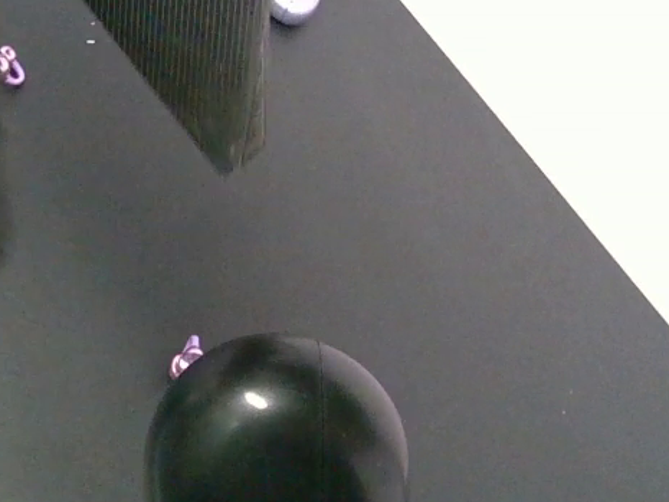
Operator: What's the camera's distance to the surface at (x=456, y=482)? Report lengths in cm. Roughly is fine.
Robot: Roughly 43 cm.
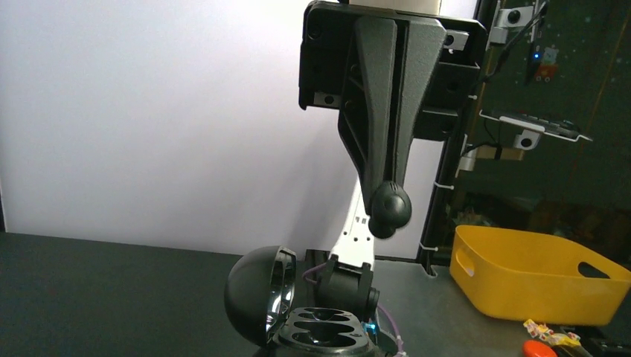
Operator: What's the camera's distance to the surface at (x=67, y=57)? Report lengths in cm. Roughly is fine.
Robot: Roughly 64 cm.
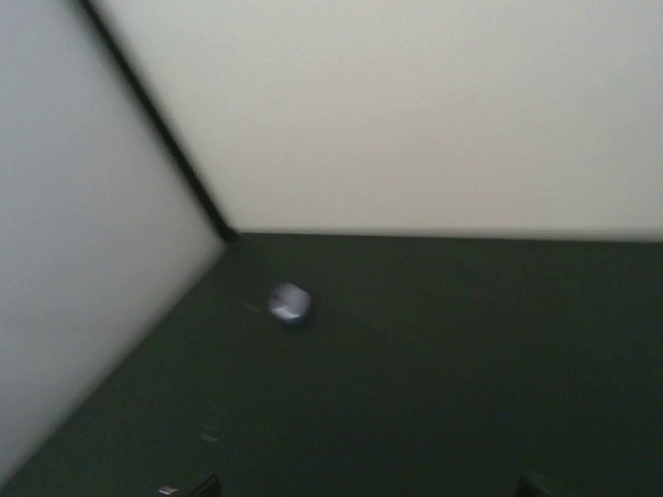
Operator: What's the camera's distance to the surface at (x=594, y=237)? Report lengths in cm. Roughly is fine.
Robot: Roughly 58 cm.
